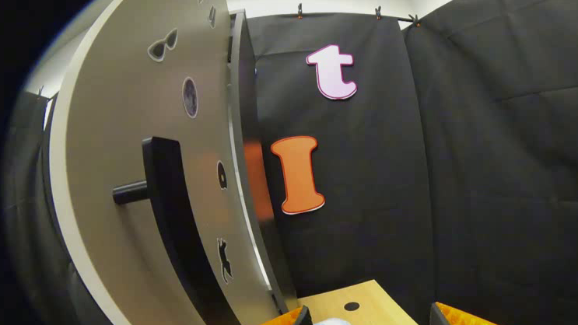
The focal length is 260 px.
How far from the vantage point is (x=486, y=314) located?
556 millimetres

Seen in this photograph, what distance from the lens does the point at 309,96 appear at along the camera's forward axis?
982 mm

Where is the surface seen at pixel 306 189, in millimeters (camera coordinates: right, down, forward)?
(66, 118, 964)

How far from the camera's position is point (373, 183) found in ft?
3.162

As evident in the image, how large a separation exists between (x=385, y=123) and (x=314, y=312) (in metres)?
0.903

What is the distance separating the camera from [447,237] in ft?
2.767

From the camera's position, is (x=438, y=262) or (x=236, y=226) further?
(x=438, y=262)

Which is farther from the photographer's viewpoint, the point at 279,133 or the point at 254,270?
the point at 279,133

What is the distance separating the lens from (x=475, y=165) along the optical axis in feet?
2.299

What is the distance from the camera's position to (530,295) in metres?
0.392

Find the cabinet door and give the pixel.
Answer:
(131, 206)

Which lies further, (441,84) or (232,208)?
(441,84)

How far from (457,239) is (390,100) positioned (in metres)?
0.738

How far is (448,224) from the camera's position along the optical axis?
0.844 meters

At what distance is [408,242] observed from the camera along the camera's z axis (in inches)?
37.12

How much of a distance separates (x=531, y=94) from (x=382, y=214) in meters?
0.780

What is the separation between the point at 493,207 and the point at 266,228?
2.418ft

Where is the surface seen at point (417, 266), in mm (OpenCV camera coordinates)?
(568, 541, 933)
